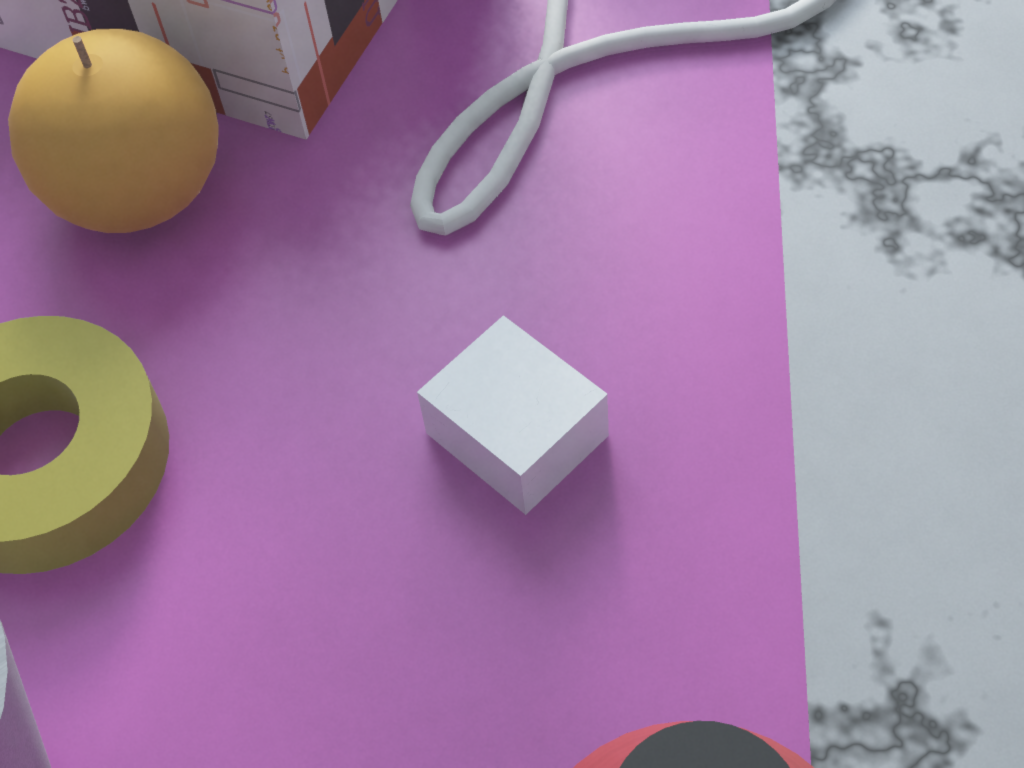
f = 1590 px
<question>Check whether the distance from the camera to the block at (514, 413) is below 1000 millimetres.
Options: Yes | No</question>
<answer>Yes</answer>
<question>Quick one: depth of pixel (436, 427)?
Options: 4584 millimetres | 2084 millimetres | 431 millimetres | 948 millimetres</question>
<answer>431 millimetres</answer>
<question>What depth does the camera see pixel (596, 409) at?
Options: 419 millimetres | 700 millimetres | 251 millimetres</question>
<answer>419 millimetres</answer>
